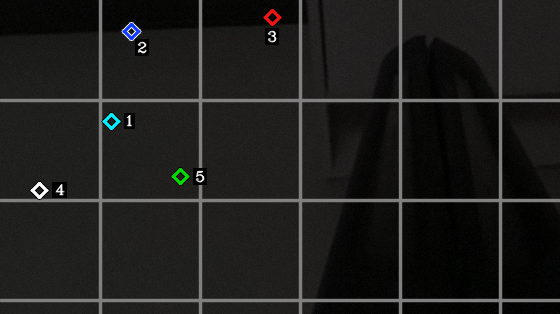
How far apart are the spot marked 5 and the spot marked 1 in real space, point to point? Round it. 13 centimeters
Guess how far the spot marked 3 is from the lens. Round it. 93 centimeters
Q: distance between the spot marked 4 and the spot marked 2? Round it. 26 centimeters
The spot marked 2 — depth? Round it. 95 centimeters
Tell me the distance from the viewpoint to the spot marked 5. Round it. 82 centimeters
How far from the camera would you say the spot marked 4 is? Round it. 83 centimeters
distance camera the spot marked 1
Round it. 87 centimeters
